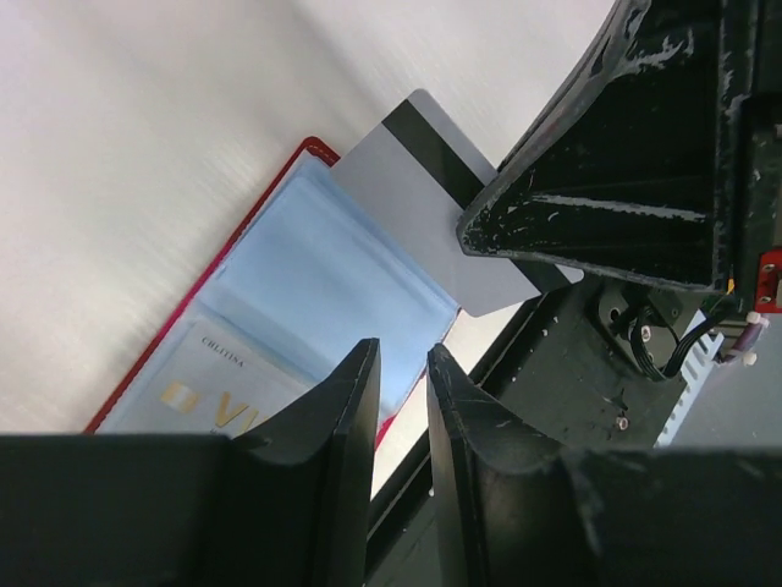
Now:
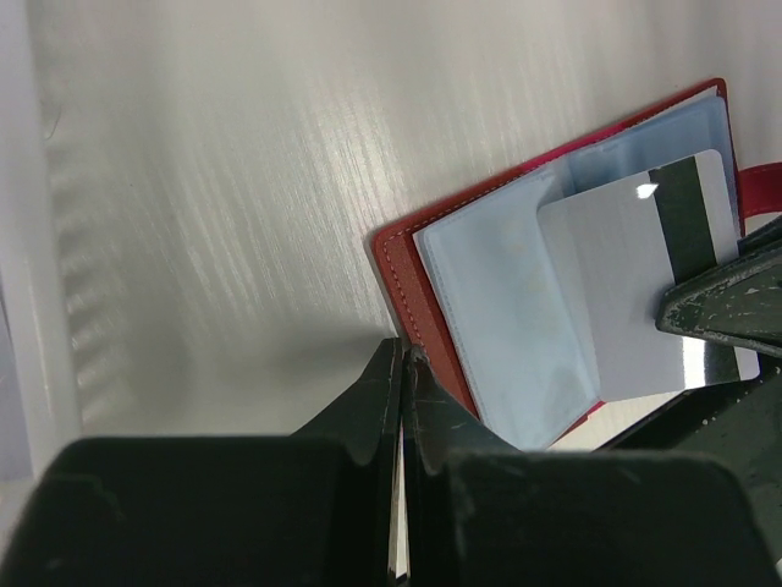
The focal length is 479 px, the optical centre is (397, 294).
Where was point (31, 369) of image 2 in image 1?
out of view
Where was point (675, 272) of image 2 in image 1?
moved
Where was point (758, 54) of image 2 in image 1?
[364, 99]
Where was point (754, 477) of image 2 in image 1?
[568, 430]
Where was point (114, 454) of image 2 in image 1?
on the gripper
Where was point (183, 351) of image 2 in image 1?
out of view
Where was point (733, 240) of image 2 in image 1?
moved
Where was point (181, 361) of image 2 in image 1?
out of view
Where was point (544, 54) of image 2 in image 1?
[126, 223]
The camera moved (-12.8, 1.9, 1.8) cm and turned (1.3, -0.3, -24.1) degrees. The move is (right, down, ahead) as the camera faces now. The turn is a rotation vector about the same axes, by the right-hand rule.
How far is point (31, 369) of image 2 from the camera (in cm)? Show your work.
In image 1: out of view, so can't triangulate
Depth ≈ 11.3 cm
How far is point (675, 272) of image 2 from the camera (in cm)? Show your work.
In image 1: it moved, so can't triangulate
Depth ≈ 15.8 cm
